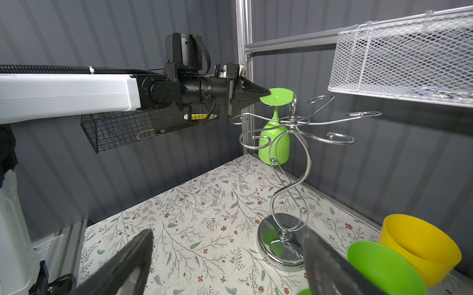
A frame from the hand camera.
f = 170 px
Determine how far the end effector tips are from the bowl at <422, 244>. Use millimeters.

411 millimeters from the fingertips.

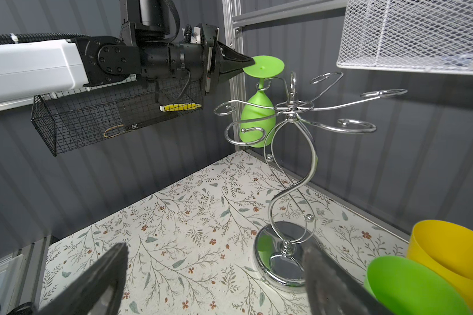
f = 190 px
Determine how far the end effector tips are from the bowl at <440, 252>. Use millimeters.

391 millimeters from the fingertips.

